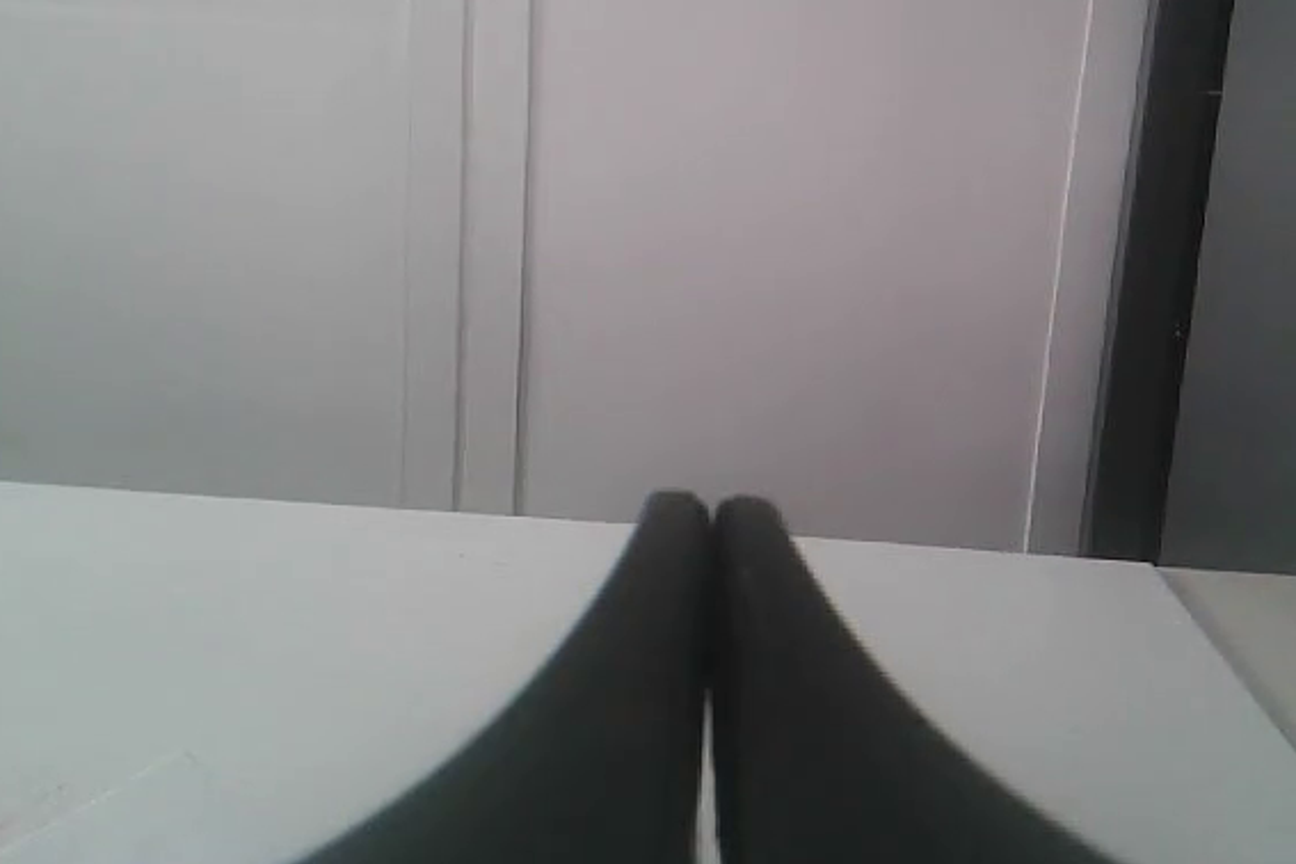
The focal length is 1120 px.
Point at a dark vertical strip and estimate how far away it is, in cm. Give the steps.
Pixel: (1162, 165)
Endpoints: (1135, 160), (1210, 170)
Apparent size = √((1210 - 1135)² + (170 - 160)²) = 76 px
True size ≈ 5.6 cm
Depth = focal length × true size / apparent size = 1120 × 5.6 / 76 = 82.5 cm
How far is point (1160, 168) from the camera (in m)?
0.877
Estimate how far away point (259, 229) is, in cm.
97.4
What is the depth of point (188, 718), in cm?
51.9
